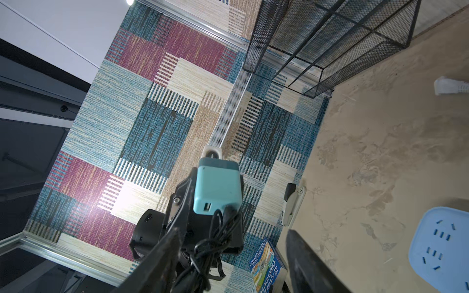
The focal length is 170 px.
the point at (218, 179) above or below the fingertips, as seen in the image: Above.
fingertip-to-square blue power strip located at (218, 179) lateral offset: 0.5 in left.
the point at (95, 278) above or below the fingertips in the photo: Below.
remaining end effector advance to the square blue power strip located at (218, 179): 2.0 in.
